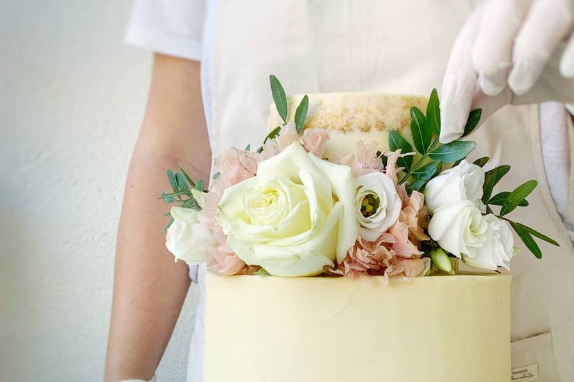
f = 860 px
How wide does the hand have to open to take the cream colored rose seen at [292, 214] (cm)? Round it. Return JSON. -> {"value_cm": 7}
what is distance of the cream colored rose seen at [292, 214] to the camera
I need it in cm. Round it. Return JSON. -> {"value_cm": 47}
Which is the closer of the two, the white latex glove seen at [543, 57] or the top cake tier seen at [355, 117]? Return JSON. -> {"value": "white latex glove"}
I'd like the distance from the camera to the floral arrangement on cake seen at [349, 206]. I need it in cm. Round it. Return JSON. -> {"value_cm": 48}
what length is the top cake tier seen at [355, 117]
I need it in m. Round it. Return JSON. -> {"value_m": 0.10}
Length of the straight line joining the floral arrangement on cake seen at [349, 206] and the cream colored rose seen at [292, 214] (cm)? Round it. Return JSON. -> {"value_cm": 3}
